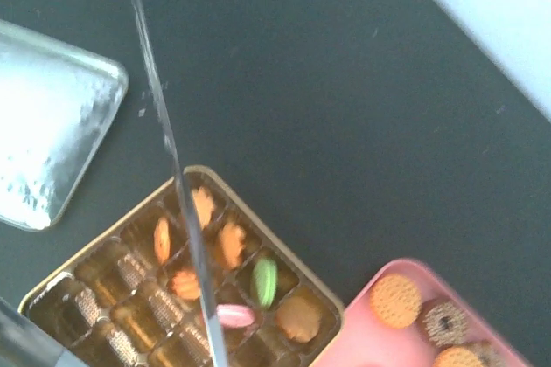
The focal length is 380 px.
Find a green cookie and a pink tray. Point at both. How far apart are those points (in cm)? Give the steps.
Green cookie: pixel (265, 268), depth ~ 30.5 cm
Pink tray: pixel (373, 349), depth ~ 33.8 cm
Gap across the image ~ 12.5 cm
Depth gap = 33.8 - 30.5 = 3.3 cm
Straight-line distance = sqrt(gap across the image**2 + depth gap**2) = sqrt(12.5**2 + 3.3**2) = 12.9 cm
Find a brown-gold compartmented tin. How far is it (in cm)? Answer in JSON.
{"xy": [105, 306], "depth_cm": 31.5}
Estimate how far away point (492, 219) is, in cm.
39.6
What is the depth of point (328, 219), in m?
0.37
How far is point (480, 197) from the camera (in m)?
0.40
